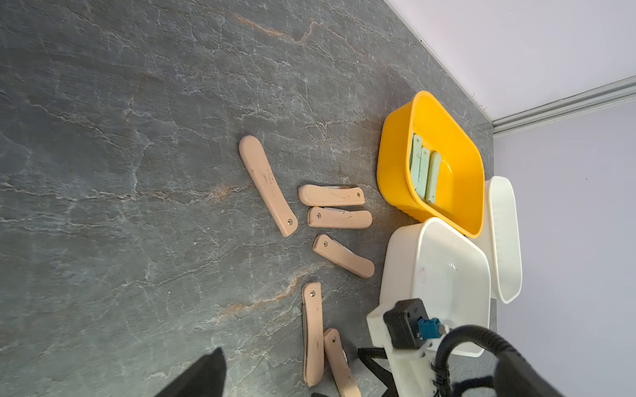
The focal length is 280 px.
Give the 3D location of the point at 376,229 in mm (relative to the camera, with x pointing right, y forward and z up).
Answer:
(86, 389, -42)

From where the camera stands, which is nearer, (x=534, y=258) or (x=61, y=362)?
(x=61, y=362)

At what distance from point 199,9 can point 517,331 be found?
0.874 m

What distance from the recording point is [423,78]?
52.4cm

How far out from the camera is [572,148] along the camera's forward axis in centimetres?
63.6

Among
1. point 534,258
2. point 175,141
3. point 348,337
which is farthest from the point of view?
point 534,258

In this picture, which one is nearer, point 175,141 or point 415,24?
point 175,141

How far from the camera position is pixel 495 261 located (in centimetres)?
48.3

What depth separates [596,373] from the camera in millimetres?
516

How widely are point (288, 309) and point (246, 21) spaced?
283 mm

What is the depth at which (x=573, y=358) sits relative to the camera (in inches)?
21.69

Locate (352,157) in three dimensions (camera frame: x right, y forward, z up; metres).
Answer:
(0.050, 0.377, 0.052)

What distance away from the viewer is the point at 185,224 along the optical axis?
0.805 ft

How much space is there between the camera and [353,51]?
405 millimetres

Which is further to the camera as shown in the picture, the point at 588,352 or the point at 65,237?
the point at 588,352

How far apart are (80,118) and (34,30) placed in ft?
0.179

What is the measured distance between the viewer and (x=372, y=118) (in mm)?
413

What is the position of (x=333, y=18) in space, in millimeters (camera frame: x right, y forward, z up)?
(24, 387, 227)

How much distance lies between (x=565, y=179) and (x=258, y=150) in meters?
0.767

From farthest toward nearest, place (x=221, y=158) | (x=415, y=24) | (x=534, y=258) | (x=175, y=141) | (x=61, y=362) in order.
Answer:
1. (x=534, y=258)
2. (x=415, y=24)
3. (x=221, y=158)
4. (x=175, y=141)
5. (x=61, y=362)

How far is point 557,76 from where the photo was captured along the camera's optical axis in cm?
59.9

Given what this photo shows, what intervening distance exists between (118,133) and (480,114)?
759mm

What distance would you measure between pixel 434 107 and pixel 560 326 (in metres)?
0.601
